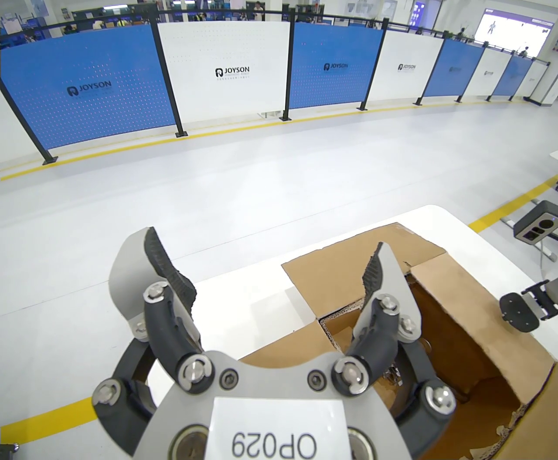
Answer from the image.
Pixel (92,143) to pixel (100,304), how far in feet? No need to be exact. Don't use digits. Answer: seven feet
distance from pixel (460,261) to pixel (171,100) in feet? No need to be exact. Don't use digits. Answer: nine feet
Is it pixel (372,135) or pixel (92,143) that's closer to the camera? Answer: pixel (92,143)
